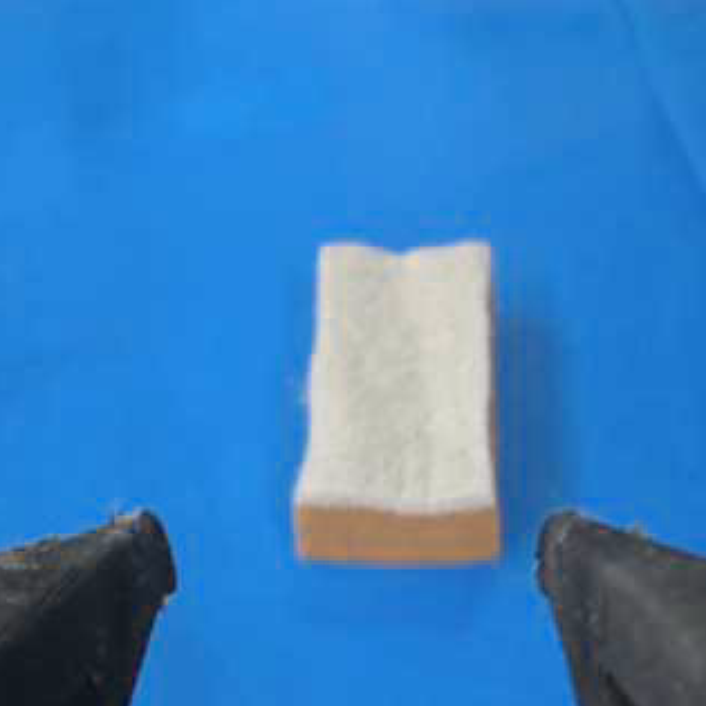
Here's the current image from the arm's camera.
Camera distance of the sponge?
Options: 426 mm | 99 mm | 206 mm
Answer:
426 mm
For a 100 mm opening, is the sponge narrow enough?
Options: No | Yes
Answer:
Yes
